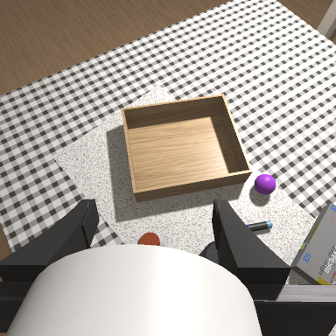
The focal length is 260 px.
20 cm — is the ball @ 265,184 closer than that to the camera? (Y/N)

N

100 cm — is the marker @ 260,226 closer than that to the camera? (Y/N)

Y

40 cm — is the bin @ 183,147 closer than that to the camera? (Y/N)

N

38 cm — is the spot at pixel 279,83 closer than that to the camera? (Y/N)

N

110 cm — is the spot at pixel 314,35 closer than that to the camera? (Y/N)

Y

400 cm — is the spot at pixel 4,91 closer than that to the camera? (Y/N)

Y

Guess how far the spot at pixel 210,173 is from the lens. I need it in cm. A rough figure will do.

about 55 cm

